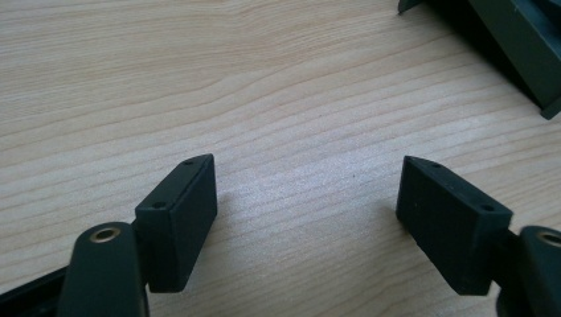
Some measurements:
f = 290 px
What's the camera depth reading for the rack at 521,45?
5.0 inches.

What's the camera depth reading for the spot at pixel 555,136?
5.0 inches.

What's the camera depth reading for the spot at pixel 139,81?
5.5 inches.

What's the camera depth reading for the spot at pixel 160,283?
2.7 inches.

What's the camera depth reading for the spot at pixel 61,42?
6.0 inches.

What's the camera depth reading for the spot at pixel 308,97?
5.4 inches.

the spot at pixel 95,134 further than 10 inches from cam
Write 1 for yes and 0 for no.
0

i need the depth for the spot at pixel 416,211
3.3 inches.

